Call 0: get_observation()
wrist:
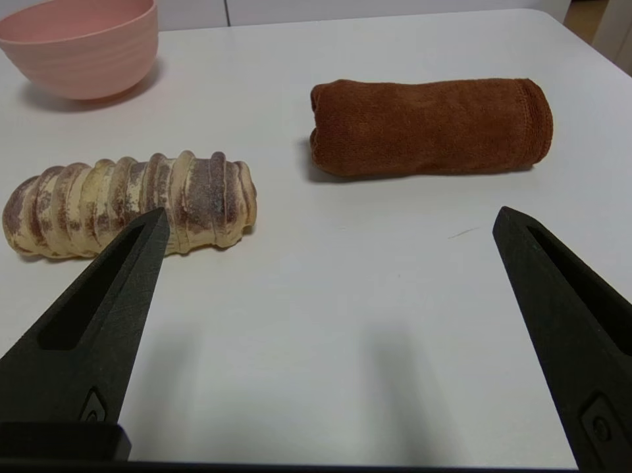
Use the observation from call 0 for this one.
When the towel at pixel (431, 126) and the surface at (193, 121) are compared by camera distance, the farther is the surface at (193, 121).
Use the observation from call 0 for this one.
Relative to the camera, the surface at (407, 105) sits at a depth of 0.277 m.
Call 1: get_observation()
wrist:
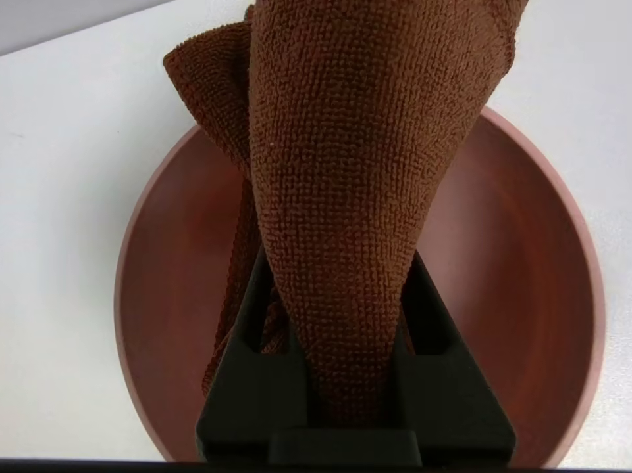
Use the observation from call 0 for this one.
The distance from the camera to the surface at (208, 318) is 0.223 m.
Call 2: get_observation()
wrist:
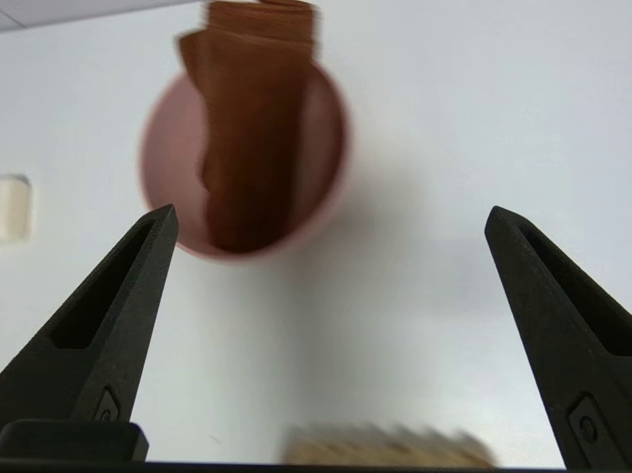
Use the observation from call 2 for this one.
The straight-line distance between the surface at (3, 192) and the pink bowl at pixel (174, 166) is 0.194 m.
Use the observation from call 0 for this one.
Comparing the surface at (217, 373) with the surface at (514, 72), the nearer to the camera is the surface at (217, 373).
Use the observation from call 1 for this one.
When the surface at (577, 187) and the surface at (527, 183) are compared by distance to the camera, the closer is the surface at (527, 183).
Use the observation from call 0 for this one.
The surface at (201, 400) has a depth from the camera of 0.190 m.
